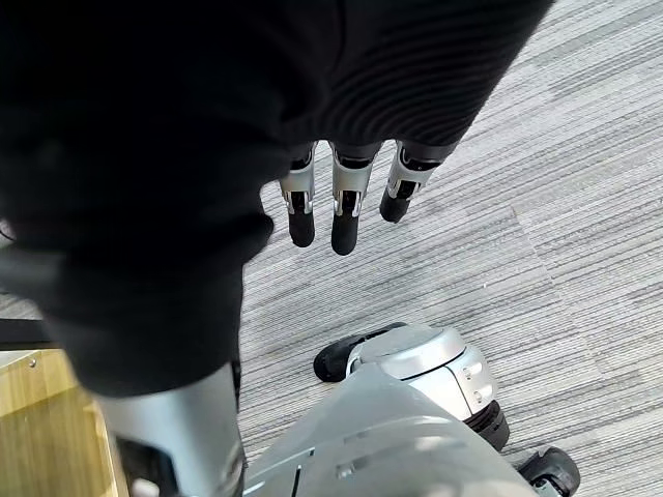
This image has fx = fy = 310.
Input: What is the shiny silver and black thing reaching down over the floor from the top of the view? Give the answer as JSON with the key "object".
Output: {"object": "robot hand"}
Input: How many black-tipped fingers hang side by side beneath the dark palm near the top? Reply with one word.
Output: Three
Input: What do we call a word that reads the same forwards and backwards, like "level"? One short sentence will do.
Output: It is called a palindrome.
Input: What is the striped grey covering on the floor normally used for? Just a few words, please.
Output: Covering a floor for comfort
Input: the depth at pixel (558, 452) in centimetres?
Output: 43.5 centimetres
Input: Is it more than 20 centimetres from the camera to the carpet at (580, 206)? Answer yes or no.
Output: yes
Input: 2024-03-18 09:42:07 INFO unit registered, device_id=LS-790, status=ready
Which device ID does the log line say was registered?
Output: The registered device ID is LS-790.
